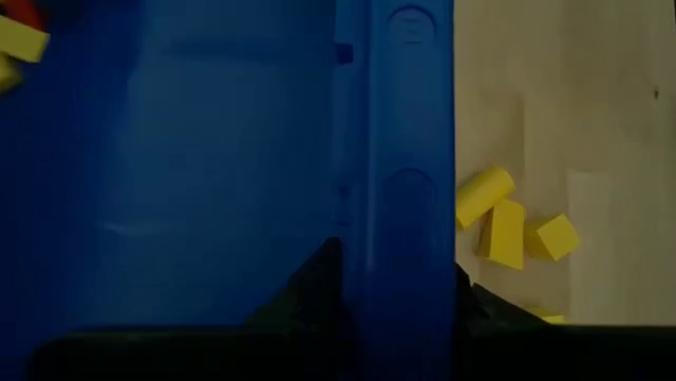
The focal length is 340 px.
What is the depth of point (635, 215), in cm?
32.5
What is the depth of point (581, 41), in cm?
34.0
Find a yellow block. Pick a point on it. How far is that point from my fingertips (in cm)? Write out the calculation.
Where the fingertips would meet: at (372, 252), depth ≈ 11.0 cm
Yellow block: at (489, 186), depth ≈ 29.2 cm
Ahead = object depth − fingertip depth = 29.2 − 11.0 = 18.2 cm
Right of the fingertips ≈ 11.8 cm
Down from the fingertips ≈ -2.4 cm
Straight-line distance = √(ahead² + right² + down²) = √(18.2² + 11.8² + (-2.4)²) = 21.8 cm
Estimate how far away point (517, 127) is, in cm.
32.8
